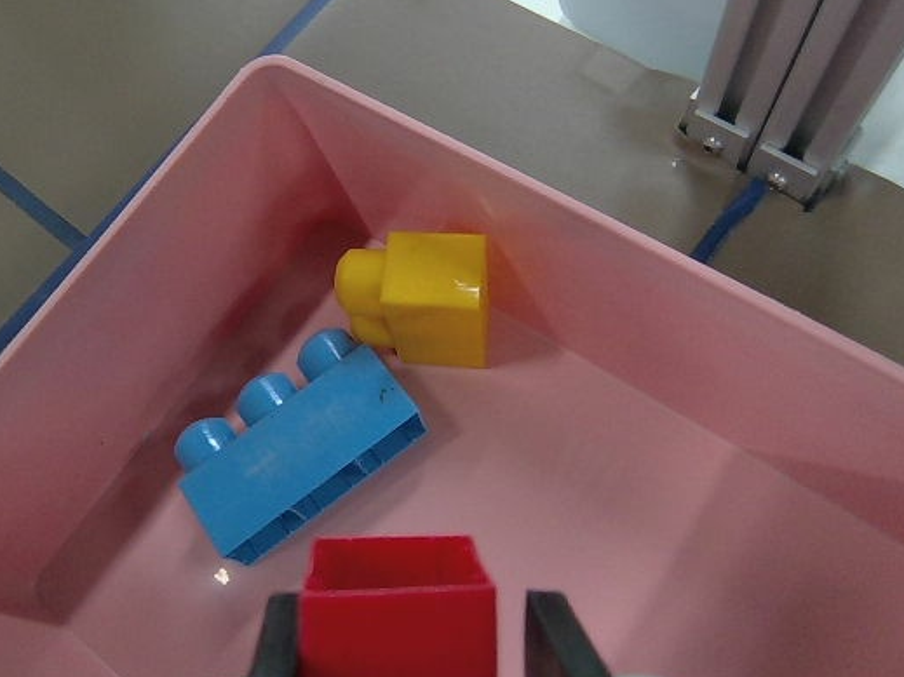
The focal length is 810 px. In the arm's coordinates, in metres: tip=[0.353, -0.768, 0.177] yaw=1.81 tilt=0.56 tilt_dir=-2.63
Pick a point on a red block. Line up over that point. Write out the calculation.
Red block: at (396, 644)
Going straight down, the gripper lands at: (415, 639)
Error right in the image ≈ 0.001 m
Error up in the image ≈ -0.004 m
Image right, in the arm's axes = (cos(yaw), sin(yaw)) = (cos(1.81), sin(1.81)) = (-0.237, 0.972)
Image up, in the arm's axes = (-sin(yaw), cos(yaw)) = (-0.972, -0.237)
Move = error right * image right + error up * image up = 0.001 * (-0.237, 0.972) + (-0.004) * (-0.972, -0.237) = (0.004, 0.002) m
Goal = tip + move = (0.353, -0.768) + (0.004, 0.002) = (0.357, -0.766) m
Length of the move = sqrt(0.004^2 + 0.002^2) = 0.004 m
Lined up before moving (within 0.02 m)? 0.004 < 0.02, so yes
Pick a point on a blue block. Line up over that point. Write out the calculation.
Blue block: at (302, 462)
Going straight down, the gripper lands at: (415, 639)
Error right in the image ≈ -0.055 m
Error up in the image ≈ 0.077 m
Image right, in the arm's axes = (cos(yaw), sin(yaw)) = (cos(1.81), sin(1.81)) = (-0.237, 0.972)
Image up, in the arm's axes = (-sin(yaw), cos(yaw)) = (-0.972, -0.237)
Move = error right * image right + error up * image up = -0.055 * (-0.237, 0.972) + 0.077 * (-0.972, -0.237) = (-0.062, -0.072) m
Goal = tip + move = (0.353, -0.768) + (-0.062, -0.072) = (0.291, -0.840) m
Length of the move = sqrt((-0.062)^2 + (-0.072)^2) = 0.095 m
Lined up before moving (within 0.02 m)? 0.095 >= 0.02, so no
